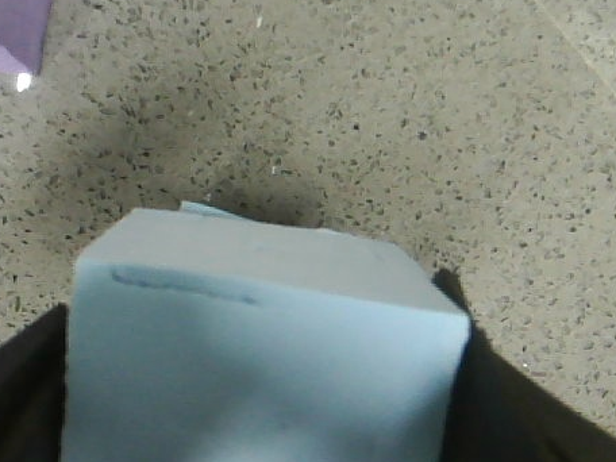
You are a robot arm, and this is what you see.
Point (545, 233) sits 23.8 centimetres from the camera.
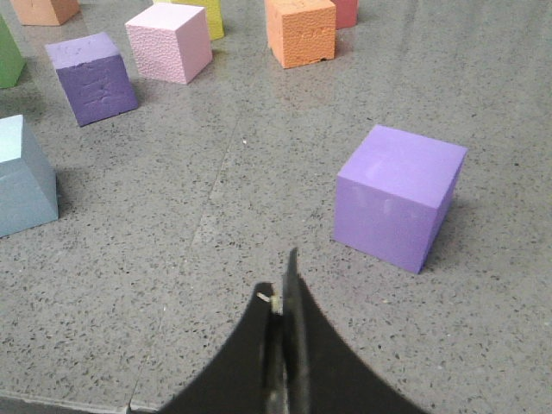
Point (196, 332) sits 24.8 centimetres from the camera.
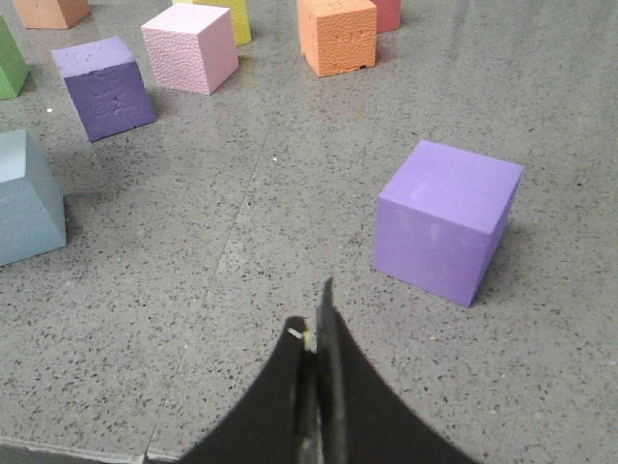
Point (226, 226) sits 32.7 centimetres from the camera.
